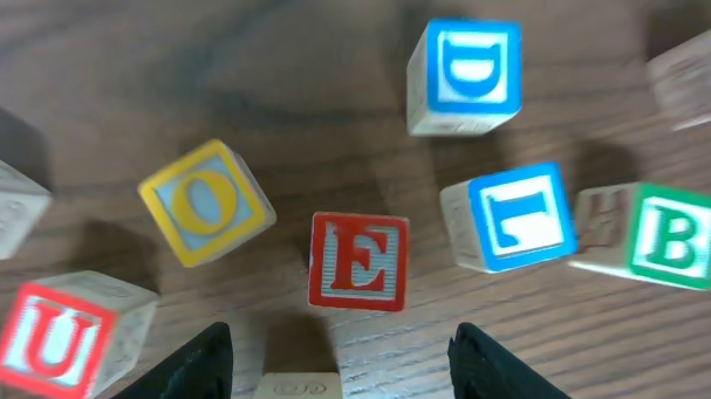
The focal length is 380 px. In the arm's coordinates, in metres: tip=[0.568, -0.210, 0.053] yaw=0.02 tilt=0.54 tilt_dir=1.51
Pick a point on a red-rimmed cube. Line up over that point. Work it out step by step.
Red-rimmed cube: pixel (295, 398)
Going straight down, the gripper lands at: (329, 310)
Error right in the picture: about -0.011 m
Error up in the picture: about -0.025 m
Picture right, in the arm's axes = (cos(yaw), sin(yaw)) = (cos(0.02), sin(0.02)) = (1.000, 0.020)
Picture up, in the arm's axes = (-sin(yaw), cos(yaw)) = (-0.020, 1.000)
Move = error right * picture right + error up * picture up = -0.011 * (1.000, 0.020) + (-0.025) * (-0.020, 1.000) = (-0.010, -0.025) m
Target = tip + move = (0.568, -0.210) + (-0.010, -0.025) = (0.558, -0.235) m
Length of the move = sqrt((-0.010)^2 + (-0.025)^2) = 0.027 m
Already lined up (within 0.02 m)? 0.027 >= 0.02, so no
